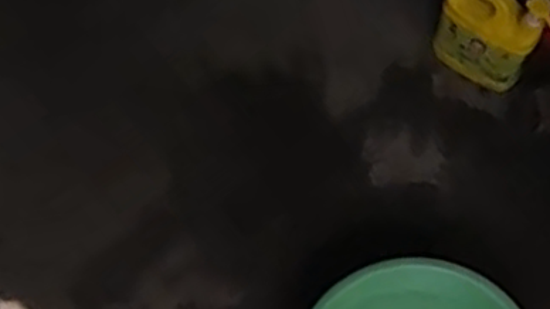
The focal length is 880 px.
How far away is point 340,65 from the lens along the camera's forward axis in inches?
61.69

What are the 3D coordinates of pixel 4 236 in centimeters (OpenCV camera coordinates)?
(-42.4, 13.0, 141.4)

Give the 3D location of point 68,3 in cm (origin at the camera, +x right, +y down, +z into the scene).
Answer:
(-42.5, -31.1, 188.2)

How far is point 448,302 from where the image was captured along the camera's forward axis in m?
1.258

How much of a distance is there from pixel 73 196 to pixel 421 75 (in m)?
0.601

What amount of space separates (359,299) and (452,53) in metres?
0.430

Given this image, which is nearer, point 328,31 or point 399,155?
point 399,155

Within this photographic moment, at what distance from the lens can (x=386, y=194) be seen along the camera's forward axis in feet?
4.584

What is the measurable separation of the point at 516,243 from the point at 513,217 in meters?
0.041

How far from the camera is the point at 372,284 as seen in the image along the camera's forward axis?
4.183 feet

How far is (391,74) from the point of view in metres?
1.486

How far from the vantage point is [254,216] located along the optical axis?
138.7 centimetres

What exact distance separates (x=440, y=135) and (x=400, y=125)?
0.220 feet

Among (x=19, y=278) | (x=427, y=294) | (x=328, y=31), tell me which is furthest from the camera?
(x=328, y=31)

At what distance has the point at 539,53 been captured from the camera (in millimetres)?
1357

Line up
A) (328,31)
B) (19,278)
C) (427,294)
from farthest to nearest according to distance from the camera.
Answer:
(328,31)
(19,278)
(427,294)

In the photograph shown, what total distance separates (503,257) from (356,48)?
0.455m

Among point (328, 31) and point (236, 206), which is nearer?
point (236, 206)

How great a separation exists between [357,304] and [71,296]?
45.7 centimetres

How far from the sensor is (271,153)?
4.514 ft

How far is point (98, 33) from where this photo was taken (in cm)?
191.3

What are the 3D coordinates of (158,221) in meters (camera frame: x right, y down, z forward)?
(-0.185, 0.108, 1.408)

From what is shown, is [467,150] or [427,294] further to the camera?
[467,150]
